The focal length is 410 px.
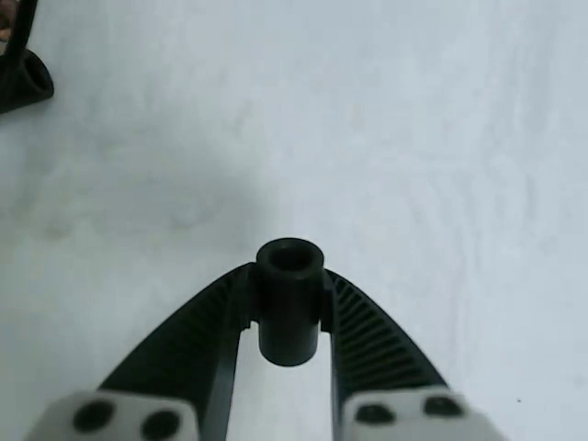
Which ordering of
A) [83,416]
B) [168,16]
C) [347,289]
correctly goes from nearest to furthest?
[83,416] → [347,289] → [168,16]

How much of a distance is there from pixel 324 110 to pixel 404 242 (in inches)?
2.33

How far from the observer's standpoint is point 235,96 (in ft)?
0.510

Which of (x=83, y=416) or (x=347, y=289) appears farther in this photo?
(x=347, y=289)

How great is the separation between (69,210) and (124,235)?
23mm

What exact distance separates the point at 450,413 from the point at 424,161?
10.4cm

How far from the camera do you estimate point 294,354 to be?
131 millimetres

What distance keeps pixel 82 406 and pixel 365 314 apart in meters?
0.066

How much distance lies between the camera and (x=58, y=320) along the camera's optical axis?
0.166 metres

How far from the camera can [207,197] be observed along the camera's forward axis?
0.160 metres

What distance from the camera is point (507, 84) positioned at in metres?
0.154

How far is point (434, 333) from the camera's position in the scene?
0.544ft

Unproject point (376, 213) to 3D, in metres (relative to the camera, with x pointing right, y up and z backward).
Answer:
(0.029, 0.003, -0.160)

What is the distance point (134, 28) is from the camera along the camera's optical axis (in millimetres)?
153

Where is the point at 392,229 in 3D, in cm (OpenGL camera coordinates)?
(3.5, -0.3, -16.1)

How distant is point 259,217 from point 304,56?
6.2cm

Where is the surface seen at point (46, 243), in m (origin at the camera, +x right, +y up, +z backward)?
(-0.100, -0.009, -0.162)

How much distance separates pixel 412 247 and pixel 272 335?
67mm

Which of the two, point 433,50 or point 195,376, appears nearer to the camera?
point 195,376

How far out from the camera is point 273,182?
159mm

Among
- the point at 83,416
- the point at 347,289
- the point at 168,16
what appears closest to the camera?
the point at 83,416

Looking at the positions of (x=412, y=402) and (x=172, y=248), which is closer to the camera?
(x=412, y=402)

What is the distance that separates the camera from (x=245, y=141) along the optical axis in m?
0.157
